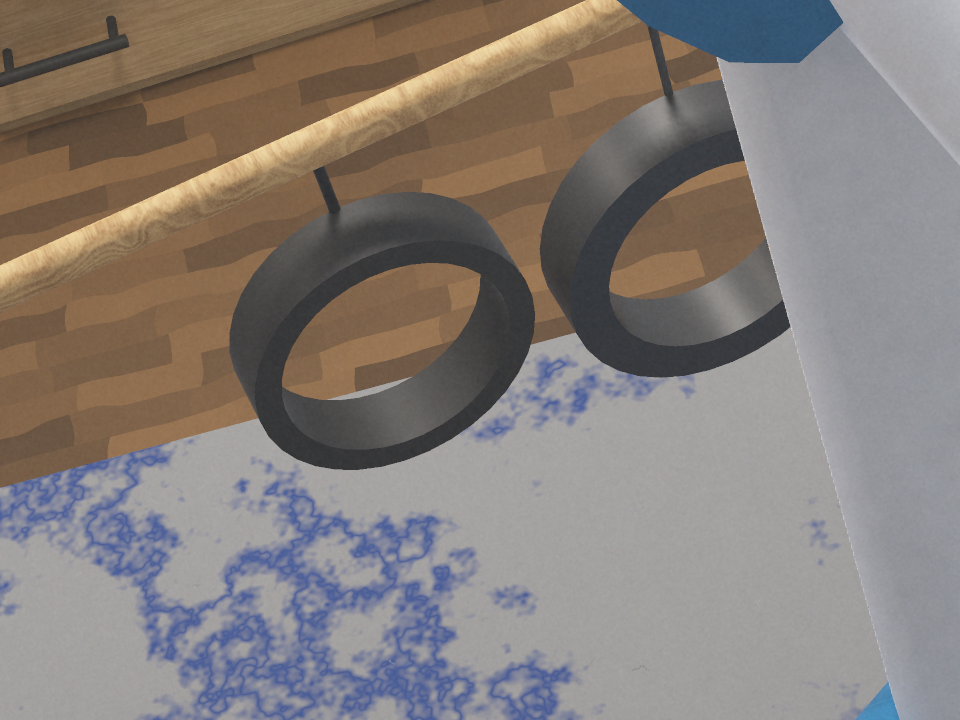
How wide do my fingers need to spread to hold the roll of tape located at [347, 262] in cm? No need to be exact. Return JSON.

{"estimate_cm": 9}

Report the depth value at the roll of tape located at [347, 262]. Report lengths in cm. No need to be exact. Return JSON.

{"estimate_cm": 85}

